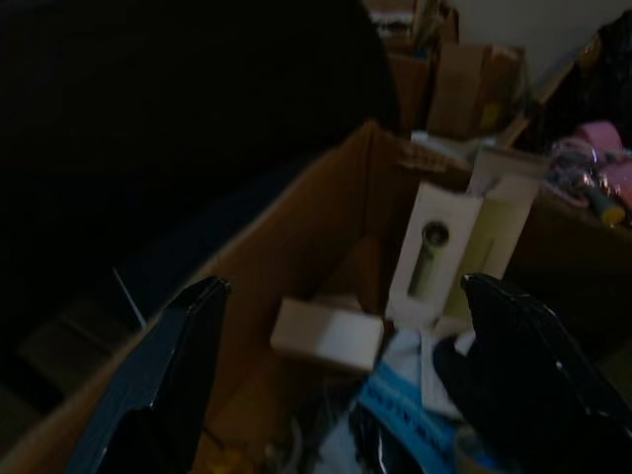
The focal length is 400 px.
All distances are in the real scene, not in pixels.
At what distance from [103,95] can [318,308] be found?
24.0 centimetres

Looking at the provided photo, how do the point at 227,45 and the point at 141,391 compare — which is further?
the point at 227,45

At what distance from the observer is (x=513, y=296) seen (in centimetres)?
9.1

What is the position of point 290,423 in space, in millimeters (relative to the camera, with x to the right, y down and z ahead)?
(-27, 171, 368)

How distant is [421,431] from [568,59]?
91.3 cm

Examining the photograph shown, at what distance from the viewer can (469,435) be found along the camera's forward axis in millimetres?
311

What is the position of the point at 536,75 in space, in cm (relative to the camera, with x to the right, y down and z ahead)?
(51.3, -38.4, 94.7)

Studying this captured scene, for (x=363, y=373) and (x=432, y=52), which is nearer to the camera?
(x=363, y=373)

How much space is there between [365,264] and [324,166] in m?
0.16

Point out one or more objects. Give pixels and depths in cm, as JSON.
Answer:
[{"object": "small white box", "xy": [326, 334], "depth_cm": 35.7}, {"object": "tall white carton", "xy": [450, 247], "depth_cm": 34.6}]

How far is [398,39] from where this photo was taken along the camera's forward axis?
90.7cm

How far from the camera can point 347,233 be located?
44.5 cm

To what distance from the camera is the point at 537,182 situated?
12.16 inches

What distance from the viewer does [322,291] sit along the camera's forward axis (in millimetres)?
442

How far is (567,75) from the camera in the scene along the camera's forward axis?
76.9 cm

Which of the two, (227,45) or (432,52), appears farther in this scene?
(432,52)

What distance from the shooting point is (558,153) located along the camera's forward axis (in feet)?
2.05

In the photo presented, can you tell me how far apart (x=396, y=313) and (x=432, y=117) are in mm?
697
